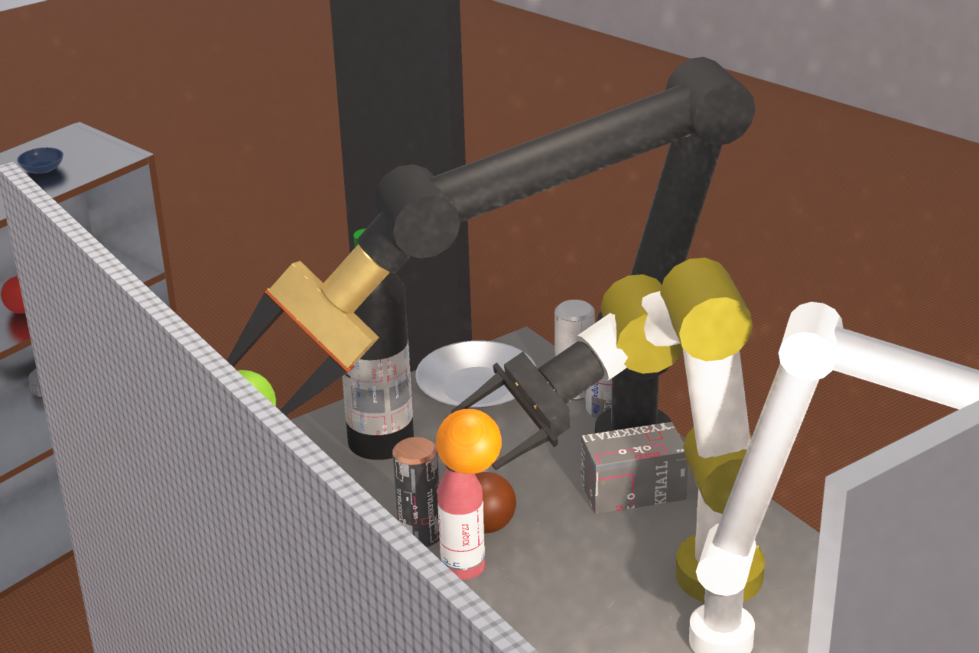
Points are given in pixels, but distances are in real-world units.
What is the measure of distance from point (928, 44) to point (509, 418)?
10.510 ft

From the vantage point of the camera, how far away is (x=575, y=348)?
180.1 cm

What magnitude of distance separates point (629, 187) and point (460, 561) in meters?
2.997

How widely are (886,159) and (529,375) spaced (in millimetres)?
3400

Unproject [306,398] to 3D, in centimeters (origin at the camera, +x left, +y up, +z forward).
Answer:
(21.3, -8.4, 192.5)

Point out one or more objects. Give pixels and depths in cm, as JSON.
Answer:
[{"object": "box", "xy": [633, 467], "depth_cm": 202.4}]

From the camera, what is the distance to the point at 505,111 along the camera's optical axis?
5.301 metres

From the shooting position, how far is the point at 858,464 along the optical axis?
1.138 metres

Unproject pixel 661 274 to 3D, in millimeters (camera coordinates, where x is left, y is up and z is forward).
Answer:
(-209, 64, 2011)

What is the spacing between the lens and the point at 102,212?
3444mm

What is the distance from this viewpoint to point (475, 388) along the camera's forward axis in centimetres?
228.9

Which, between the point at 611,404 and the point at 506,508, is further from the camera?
the point at 611,404

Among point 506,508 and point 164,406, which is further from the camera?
point 506,508

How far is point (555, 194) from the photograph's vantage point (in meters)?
4.796

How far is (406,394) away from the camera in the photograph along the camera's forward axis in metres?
2.133

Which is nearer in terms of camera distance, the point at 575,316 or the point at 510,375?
the point at 510,375

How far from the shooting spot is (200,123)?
5.279 meters

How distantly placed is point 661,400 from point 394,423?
71.96 inches
